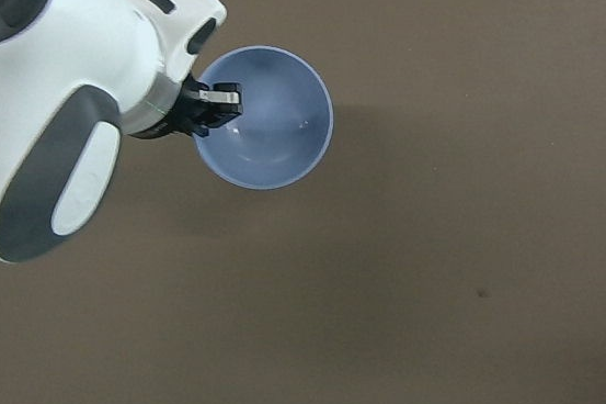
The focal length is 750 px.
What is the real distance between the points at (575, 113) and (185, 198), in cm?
45.2
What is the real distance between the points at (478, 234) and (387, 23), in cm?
26.1
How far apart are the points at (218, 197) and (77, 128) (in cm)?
44.2
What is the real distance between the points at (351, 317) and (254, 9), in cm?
36.7
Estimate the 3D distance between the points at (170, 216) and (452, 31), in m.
0.384
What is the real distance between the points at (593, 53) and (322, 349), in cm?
45.5
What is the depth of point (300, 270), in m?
0.839
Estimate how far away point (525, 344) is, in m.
0.829
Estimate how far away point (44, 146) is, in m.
0.404
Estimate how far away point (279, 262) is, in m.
0.842
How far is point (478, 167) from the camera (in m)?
0.851
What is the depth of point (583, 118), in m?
0.852
